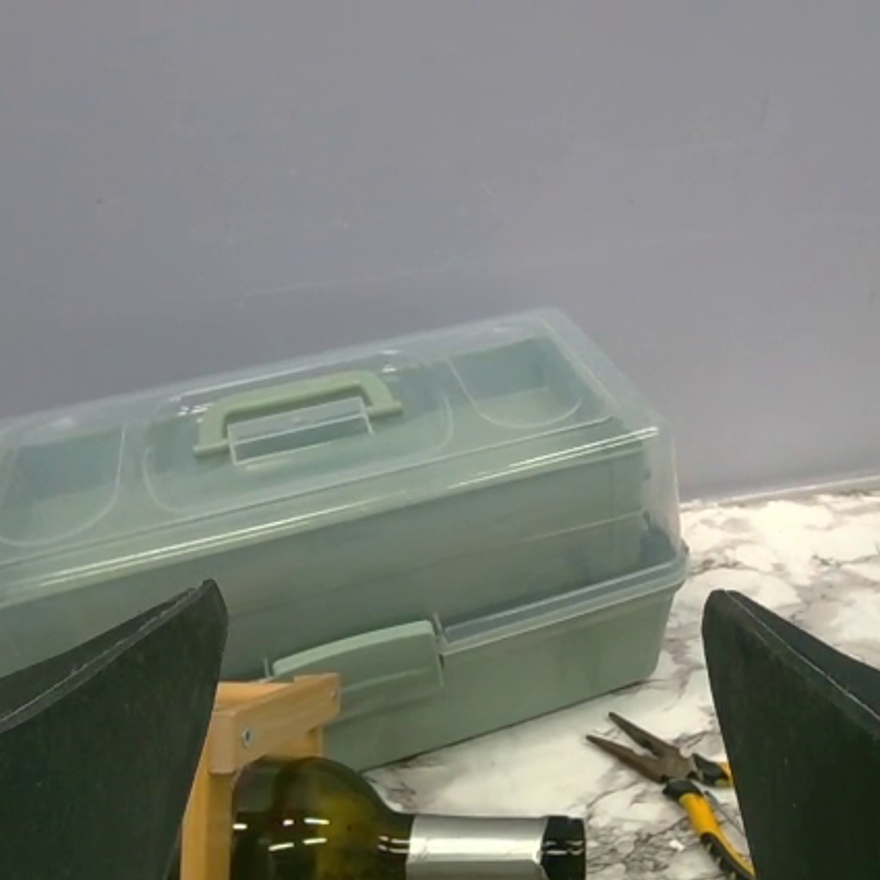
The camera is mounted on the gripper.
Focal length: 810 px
> If only the right half of the picture were kept, would the pliers near <669, 767> be cropped out? Answer in JSON.
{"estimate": "no"}
> To slide the bottle near <319, 847> toward the pliers near <669, 767>, which way do I push it, left or right, from the camera's view? Answer in JSON.
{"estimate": "right"}
> If both were the same real size, which would look bigger in the photo: the bottle near <319, 847> or the pliers near <669, 767>? Answer in JSON.
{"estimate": "the bottle"}
